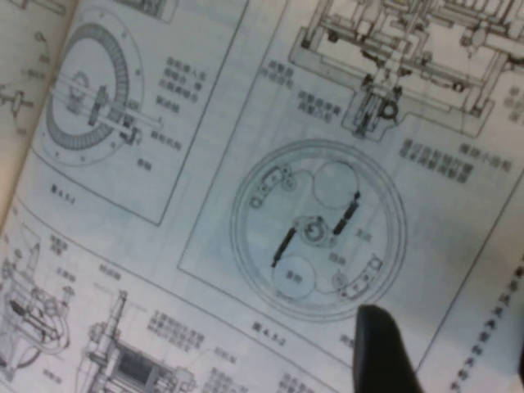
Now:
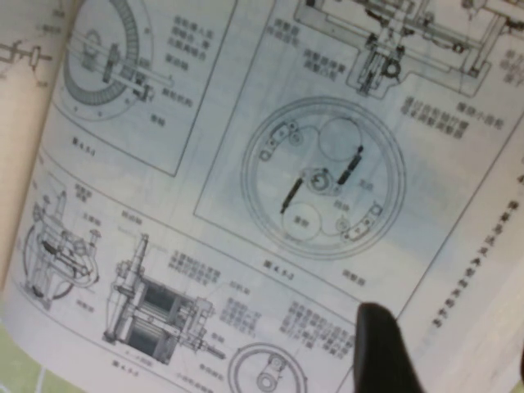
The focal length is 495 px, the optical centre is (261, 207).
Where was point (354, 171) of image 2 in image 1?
[351, 220]
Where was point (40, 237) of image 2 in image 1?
[8, 296]
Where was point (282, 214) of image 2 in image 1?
[273, 268]
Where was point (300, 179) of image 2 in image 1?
[293, 229]
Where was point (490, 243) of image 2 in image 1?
[505, 302]
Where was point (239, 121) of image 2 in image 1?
[229, 165]
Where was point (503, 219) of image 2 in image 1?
[517, 273]
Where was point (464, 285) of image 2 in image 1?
[478, 352]
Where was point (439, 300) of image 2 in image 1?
[451, 372]
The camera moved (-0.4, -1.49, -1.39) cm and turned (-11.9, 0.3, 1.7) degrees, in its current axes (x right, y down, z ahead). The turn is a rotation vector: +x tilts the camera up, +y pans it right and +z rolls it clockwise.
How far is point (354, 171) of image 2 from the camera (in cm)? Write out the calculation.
In image 1: (351, 220)
Lens distortion: small
With the camera's turn undone = (351, 220) rotated by (11.9, -0.3, -1.7) degrees = (349, 114)
Shift in y = 114 - 171 = -57 px
Pixels from centre = 114 - 207 = -93 px
Depth = (focal length × move down - pixels from centre × move ahead) / shift = (495 × (-1.49) - (-93) × (-1.39)) / (-57) = (-737.55 - 129.27) / (-57) = -866.82 / (-57) = 15.2 cm
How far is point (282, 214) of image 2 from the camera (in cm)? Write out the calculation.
In image 1: (273, 268)
Lens distortion: small
With the camera's turn undone = (273, 268) rotated by (11.9, -0.3, -1.7) degrees = (271, 164)
Shift in y = 164 - 214 = -50 px
Pixels from centre = 164 - 207 = -43 px
Depth = (focal length × move down - pixels from centre × move ahead) / shift = (495 × (-1.49) - (-43) × (-1.39)) / (-50) = (-737.55 - 59.77) / (-50) = -797.32 / (-50) = 15.9 cm
